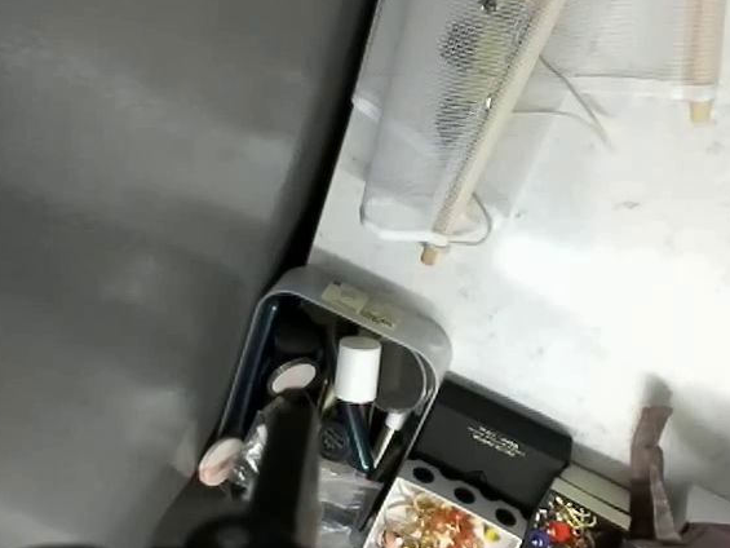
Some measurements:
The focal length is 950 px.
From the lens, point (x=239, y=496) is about 799 millimeters away.
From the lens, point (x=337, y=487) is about 759 millimeters away.
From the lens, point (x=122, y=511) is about 623 millimeters away.
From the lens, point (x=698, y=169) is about 612 millimeters away.
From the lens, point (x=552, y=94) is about 622 millimeters away.
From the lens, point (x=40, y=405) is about 408 millimeters away.
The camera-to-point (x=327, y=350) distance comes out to 714 millimeters.
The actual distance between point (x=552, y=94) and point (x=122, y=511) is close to 393 millimeters.
